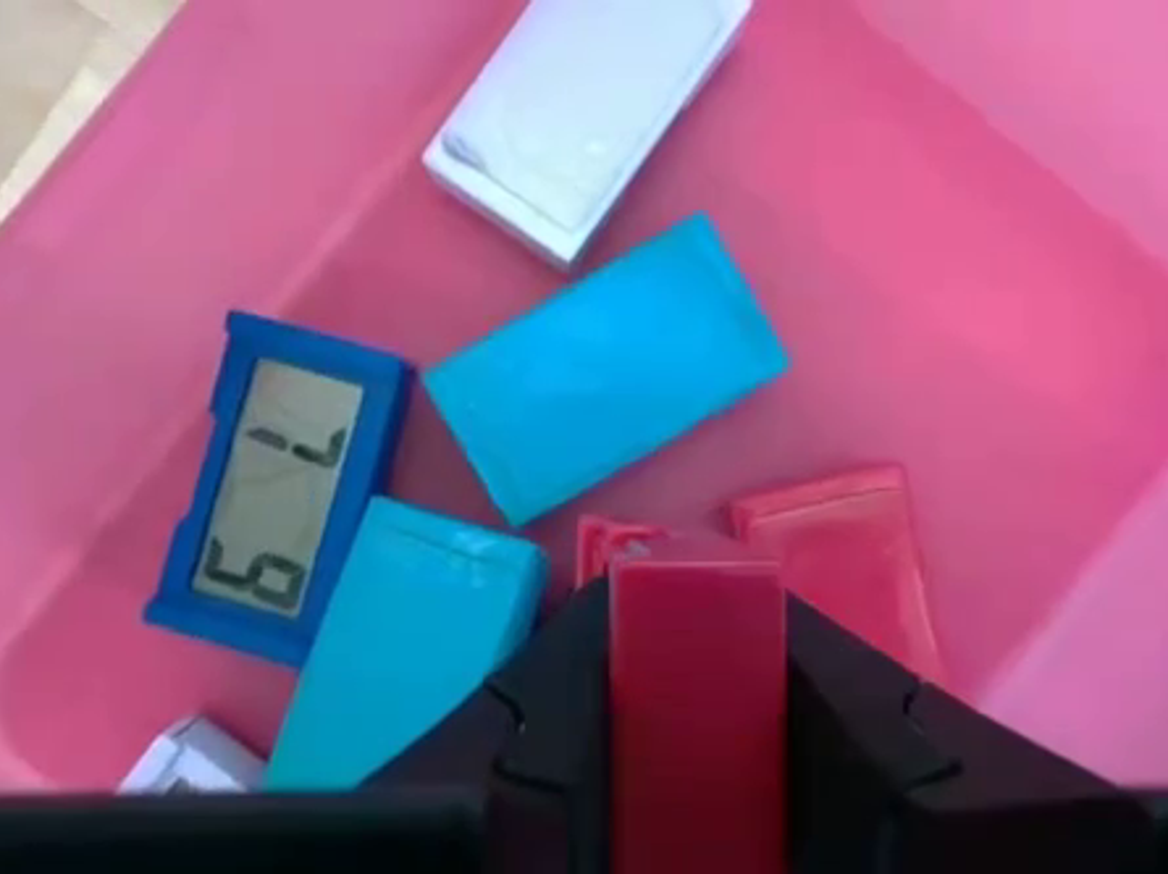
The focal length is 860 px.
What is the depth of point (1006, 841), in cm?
4.7
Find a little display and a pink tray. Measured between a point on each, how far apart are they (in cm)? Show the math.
Little display: pixel (276, 492), depth ≈ 16.3 cm
Pink tray: pixel (1030, 342), depth ≈ 17.9 cm
Offset across the image ≈ 15.5 cm
Depth offset = 17.9 − 16.3 = 1.6 cm
Total distance = √(offset across the image² + depth offset²) = √(15.5² + 1.6²) = 15.6 cm
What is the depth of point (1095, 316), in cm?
17.8
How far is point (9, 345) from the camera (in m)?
0.176
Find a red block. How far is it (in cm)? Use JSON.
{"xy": [694, 696], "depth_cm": 8.1}
